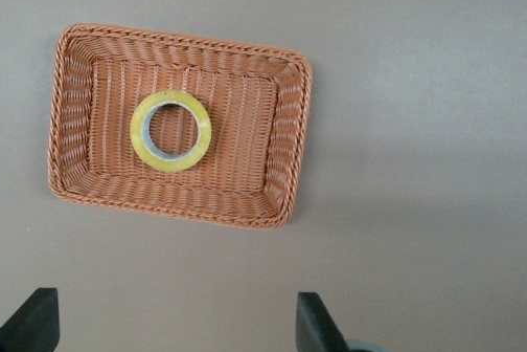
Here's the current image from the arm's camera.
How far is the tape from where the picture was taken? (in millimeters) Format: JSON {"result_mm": 578}
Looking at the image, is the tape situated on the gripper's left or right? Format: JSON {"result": "left"}
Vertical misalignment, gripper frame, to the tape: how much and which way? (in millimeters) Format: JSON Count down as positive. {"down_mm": -24}
